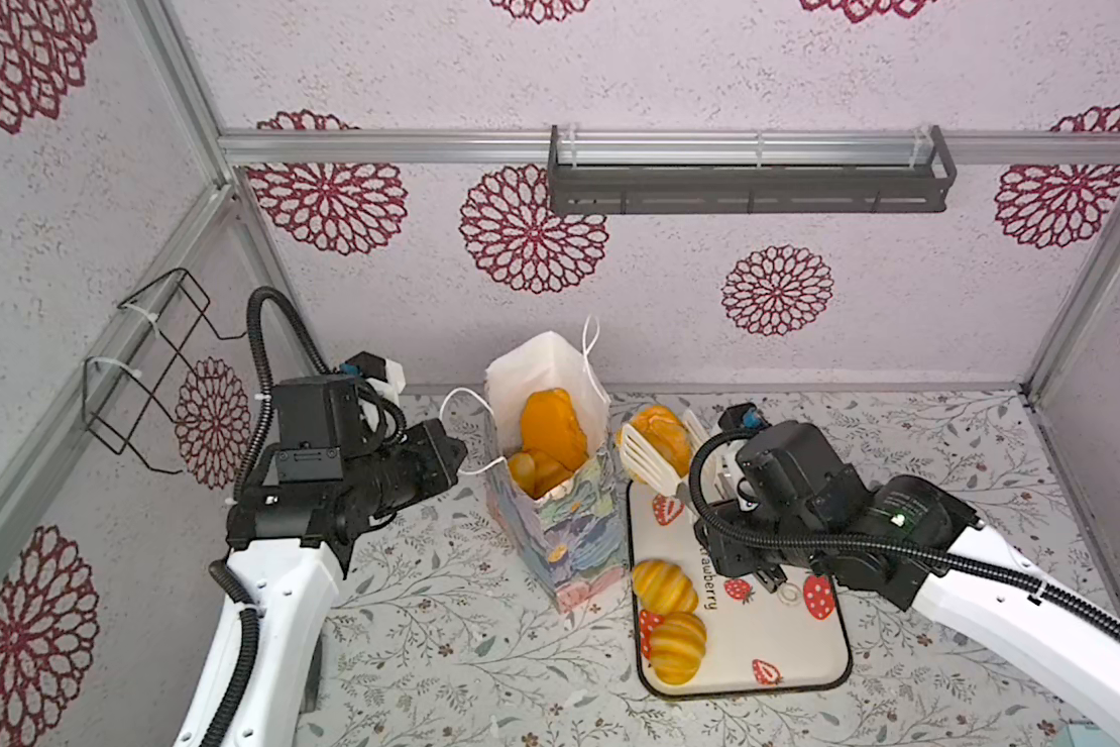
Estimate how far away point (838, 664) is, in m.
0.925
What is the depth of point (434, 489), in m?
0.695
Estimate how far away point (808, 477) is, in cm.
54.1
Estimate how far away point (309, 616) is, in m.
0.506
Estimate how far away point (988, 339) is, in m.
1.221
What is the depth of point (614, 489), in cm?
87.5
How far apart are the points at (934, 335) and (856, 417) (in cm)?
18.5
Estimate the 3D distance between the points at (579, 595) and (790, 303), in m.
0.563
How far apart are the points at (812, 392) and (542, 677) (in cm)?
64.0
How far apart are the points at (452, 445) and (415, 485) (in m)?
0.092
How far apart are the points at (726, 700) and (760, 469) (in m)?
0.450
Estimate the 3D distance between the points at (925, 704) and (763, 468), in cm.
51.9
